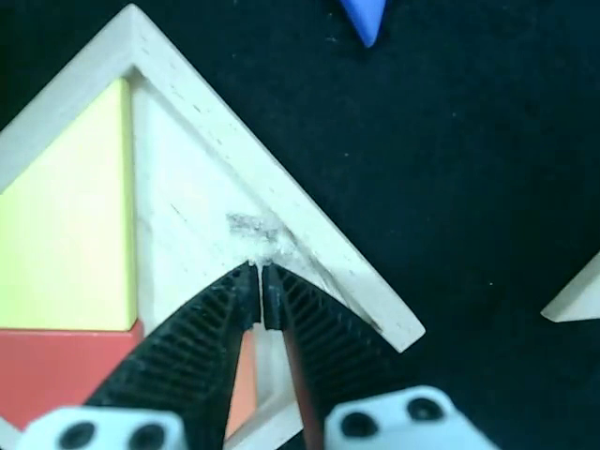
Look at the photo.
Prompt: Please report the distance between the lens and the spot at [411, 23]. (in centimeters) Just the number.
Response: 11.6

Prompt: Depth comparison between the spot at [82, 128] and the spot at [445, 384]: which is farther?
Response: spot at [445, 384]

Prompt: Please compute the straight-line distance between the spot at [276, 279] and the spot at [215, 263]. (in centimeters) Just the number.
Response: 2.1

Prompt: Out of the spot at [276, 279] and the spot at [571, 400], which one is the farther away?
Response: spot at [571, 400]

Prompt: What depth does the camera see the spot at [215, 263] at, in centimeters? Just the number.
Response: 12.6

